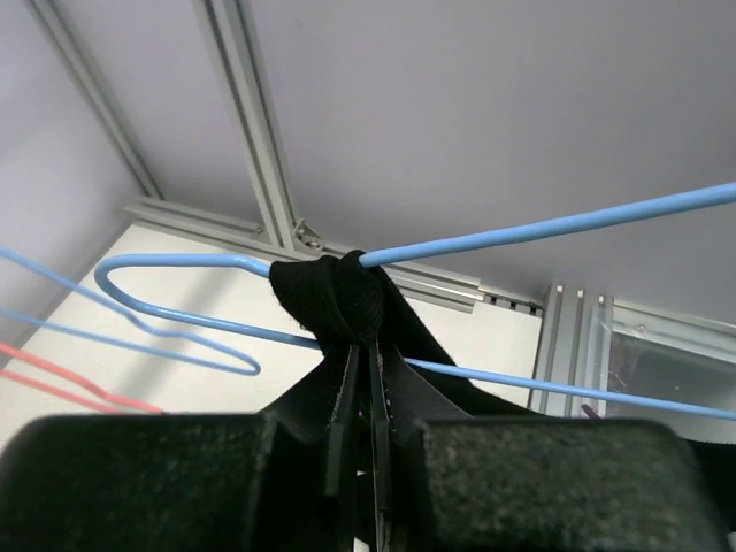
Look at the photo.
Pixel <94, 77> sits 0.663 metres from the camera.
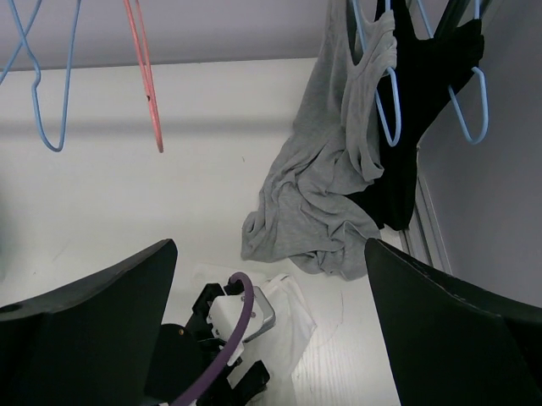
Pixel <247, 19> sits 0.721 metres from the camera.
